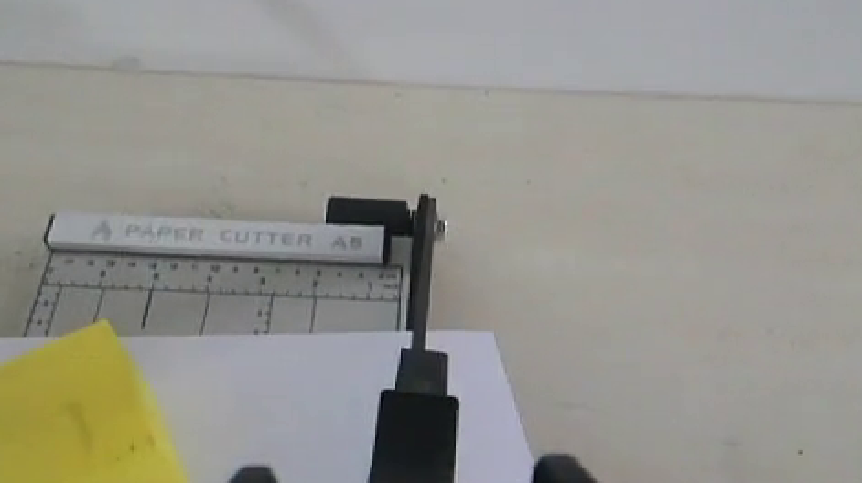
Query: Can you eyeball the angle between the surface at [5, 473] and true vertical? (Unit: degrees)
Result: 88 deg
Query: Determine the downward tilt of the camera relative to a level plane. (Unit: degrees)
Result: 55 deg
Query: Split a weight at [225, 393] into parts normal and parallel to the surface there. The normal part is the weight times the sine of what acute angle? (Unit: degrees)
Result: 89 deg
